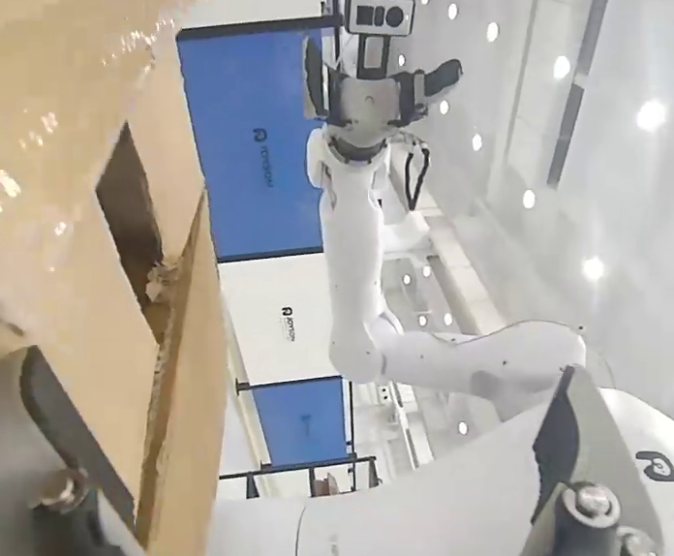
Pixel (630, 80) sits 16.2 feet from the camera.
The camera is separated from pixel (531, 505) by 1.3 feet.
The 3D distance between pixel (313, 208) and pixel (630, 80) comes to 12.5 feet.
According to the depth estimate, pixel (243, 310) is 12.5 feet from the camera.
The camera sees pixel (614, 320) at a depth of 17.7 feet.
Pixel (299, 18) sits 9.1 feet from the camera.
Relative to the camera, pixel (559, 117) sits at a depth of 19.3 feet.
